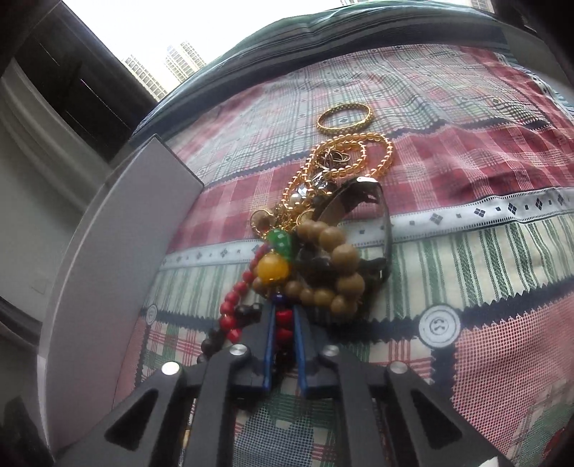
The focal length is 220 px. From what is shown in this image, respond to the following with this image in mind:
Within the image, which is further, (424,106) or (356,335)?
(424,106)

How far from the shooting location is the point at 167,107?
46.8 cm

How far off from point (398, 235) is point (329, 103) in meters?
0.217

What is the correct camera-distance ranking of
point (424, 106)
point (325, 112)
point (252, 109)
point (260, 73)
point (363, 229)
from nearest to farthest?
point (363, 229), point (424, 106), point (325, 112), point (252, 109), point (260, 73)

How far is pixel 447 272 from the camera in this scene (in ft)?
0.307

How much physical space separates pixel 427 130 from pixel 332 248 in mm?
158

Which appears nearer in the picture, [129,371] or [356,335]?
[356,335]

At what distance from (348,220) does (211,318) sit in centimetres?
12.1

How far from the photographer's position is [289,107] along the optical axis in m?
0.282

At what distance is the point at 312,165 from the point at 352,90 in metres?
0.177

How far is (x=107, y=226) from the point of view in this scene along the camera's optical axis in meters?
0.166

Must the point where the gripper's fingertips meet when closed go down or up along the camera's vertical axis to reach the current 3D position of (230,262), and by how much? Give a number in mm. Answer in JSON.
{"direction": "up", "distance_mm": 25}

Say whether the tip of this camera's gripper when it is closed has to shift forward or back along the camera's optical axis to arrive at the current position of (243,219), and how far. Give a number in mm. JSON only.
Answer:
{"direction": "forward", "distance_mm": 62}

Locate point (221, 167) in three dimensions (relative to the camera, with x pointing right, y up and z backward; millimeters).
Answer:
(-82, 105, -268)

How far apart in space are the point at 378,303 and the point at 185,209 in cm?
23.3

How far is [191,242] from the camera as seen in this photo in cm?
21.3

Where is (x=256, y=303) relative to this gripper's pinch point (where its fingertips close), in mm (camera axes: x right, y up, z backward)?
(-19, 1, -7)

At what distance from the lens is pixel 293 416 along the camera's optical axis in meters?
0.094

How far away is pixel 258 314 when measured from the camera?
13.2 centimetres

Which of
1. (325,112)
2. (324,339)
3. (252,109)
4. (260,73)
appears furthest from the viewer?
(260,73)

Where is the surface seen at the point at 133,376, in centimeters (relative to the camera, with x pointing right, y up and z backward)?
(-15.6, -13.3, -16.0)

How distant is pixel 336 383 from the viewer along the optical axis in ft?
0.209

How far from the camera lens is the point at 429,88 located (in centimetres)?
16.9

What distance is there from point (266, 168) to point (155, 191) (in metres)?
0.126

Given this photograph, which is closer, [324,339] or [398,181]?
[324,339]

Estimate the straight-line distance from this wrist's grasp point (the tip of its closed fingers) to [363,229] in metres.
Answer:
0.068

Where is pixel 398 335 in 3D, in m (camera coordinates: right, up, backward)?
(0.056, -0.043, -0.092)
